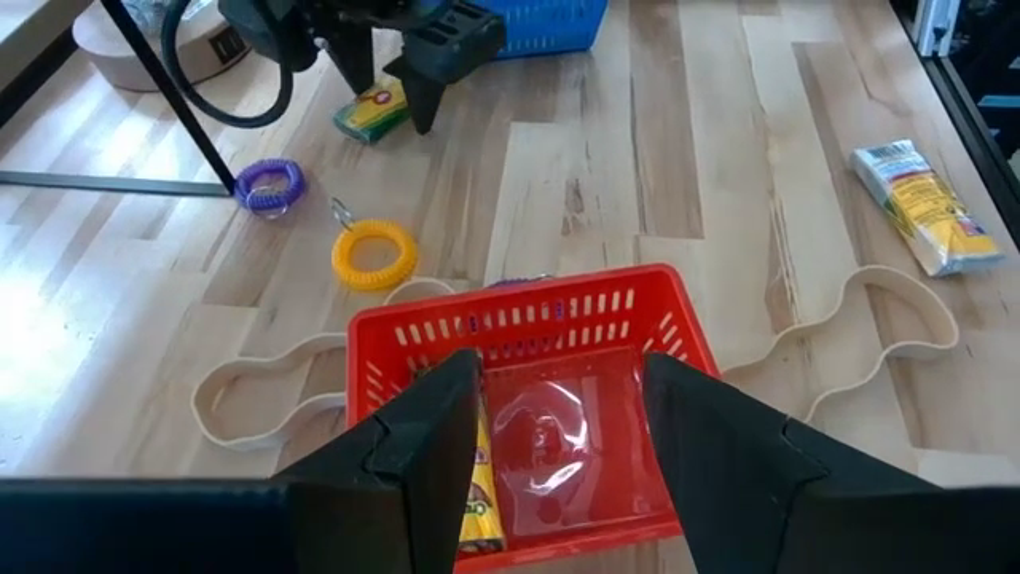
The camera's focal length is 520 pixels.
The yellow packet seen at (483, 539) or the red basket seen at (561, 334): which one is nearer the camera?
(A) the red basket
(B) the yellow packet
B
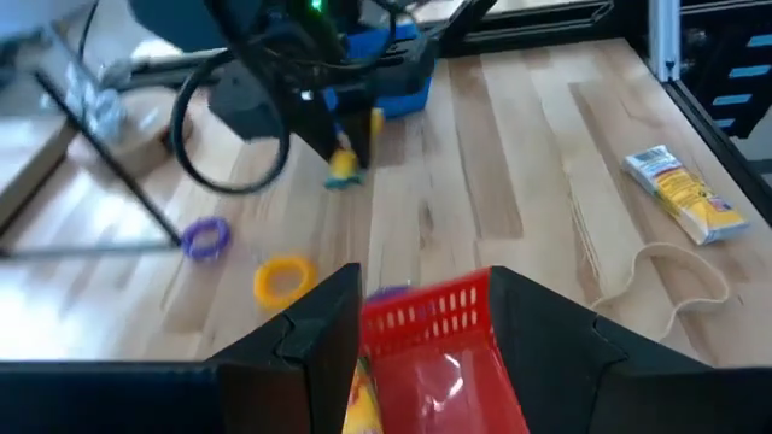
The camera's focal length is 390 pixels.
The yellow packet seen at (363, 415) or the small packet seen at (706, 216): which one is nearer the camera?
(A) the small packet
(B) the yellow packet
B
